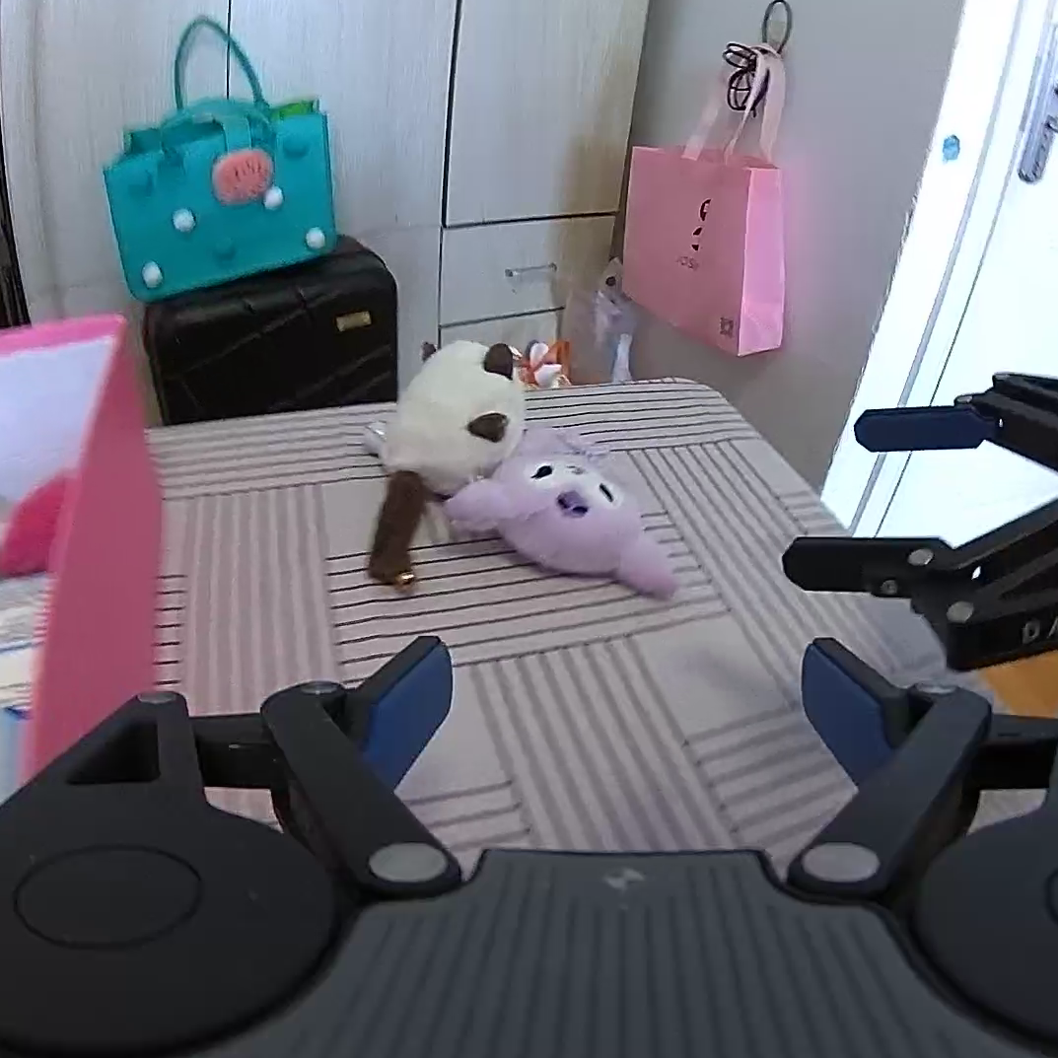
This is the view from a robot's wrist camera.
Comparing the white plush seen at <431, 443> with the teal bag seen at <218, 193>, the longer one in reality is the teal bag.
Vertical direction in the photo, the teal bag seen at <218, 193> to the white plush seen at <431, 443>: down.
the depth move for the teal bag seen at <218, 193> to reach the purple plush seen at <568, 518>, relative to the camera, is closer
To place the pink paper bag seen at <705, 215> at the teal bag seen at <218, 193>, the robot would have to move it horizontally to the left in the image.
